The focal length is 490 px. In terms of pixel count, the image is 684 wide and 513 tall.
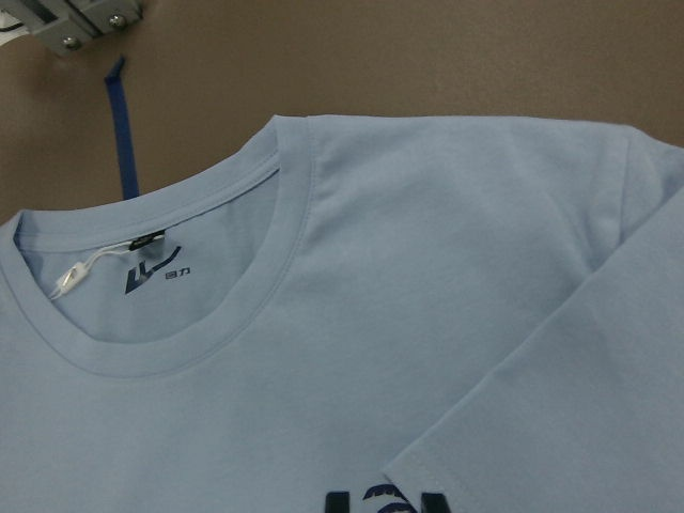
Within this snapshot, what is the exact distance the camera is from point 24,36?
1.058ft

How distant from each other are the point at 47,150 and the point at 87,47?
69 mm

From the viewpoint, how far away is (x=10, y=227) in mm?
288

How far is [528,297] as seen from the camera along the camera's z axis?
0.210 meters

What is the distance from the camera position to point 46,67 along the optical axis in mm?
315

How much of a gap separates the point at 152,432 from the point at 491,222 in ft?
0.616

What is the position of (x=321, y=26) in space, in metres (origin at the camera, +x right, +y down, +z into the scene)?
(-0.012, -0.127, 0.274)

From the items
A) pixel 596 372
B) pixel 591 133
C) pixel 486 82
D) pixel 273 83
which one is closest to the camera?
pixel 596 372

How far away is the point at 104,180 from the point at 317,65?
13.8 cm

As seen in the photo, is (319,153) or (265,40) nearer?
(319,153)

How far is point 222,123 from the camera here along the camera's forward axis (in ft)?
0.897

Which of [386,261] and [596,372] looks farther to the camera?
[386,261]

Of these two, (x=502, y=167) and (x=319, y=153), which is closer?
(x=502, y=167)

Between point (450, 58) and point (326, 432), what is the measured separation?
0.625 ft

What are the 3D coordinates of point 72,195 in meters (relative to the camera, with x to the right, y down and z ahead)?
(-0.158, -0.035, 0.287)

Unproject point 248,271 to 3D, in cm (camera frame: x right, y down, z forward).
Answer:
(-4.7, 0.9, 24.6)

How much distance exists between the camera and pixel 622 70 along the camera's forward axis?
22.6 cm

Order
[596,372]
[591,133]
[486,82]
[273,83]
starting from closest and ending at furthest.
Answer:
[596,372] → [591,133] → [486,82] → [273,83]

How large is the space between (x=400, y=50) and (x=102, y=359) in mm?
222

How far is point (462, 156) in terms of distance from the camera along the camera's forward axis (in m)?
0.233

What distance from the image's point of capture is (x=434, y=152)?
0.777 feet

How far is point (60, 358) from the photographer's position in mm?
261

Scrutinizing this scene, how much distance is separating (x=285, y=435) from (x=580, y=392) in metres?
0.125
